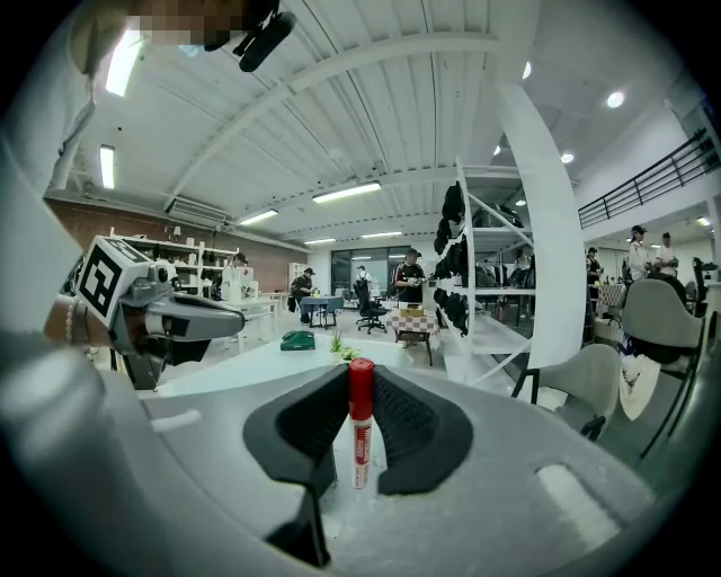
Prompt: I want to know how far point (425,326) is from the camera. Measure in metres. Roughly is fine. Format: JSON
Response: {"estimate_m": 2.0}

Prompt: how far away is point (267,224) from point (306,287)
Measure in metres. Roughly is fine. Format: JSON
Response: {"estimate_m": 2.4}

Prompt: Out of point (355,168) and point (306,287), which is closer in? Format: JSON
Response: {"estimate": "point (355,168)"}

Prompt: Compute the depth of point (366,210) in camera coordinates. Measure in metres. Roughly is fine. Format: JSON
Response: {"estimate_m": 3.9}

